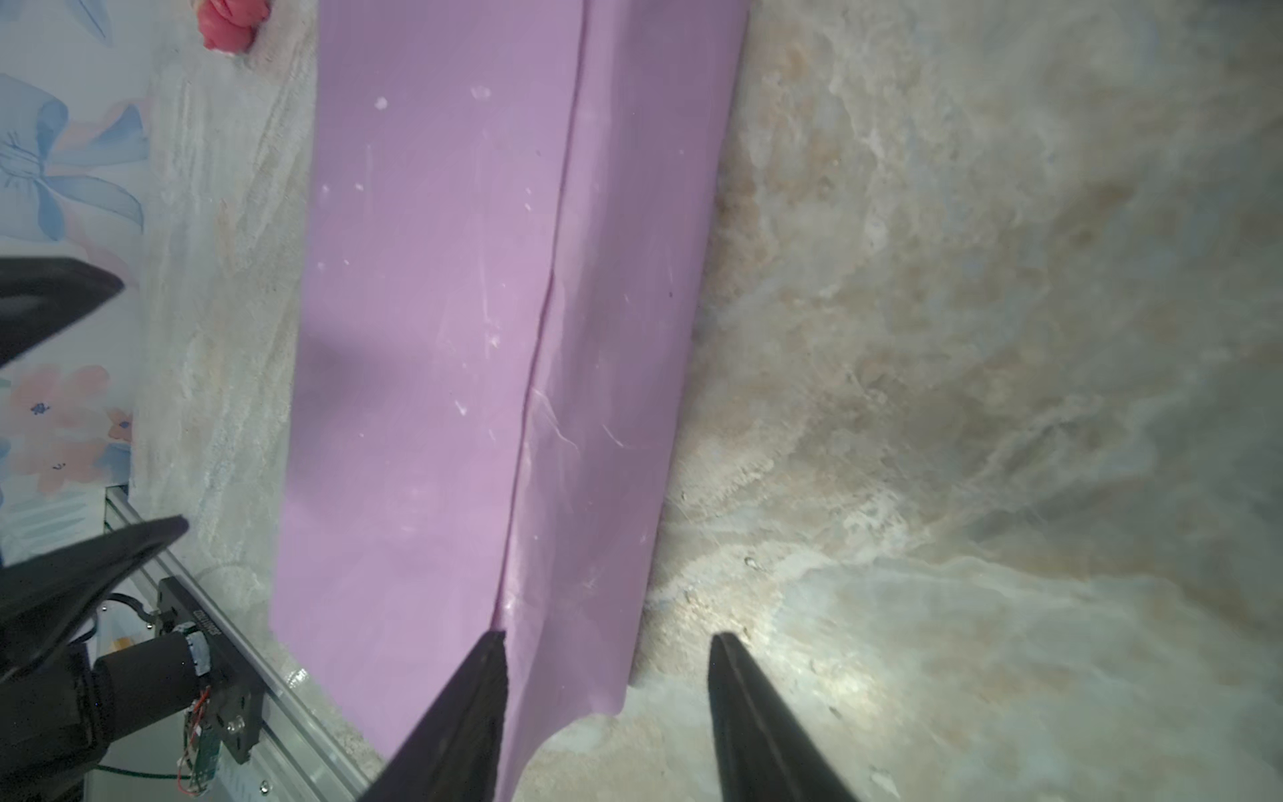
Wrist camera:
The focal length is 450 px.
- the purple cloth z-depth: 4.8 in.
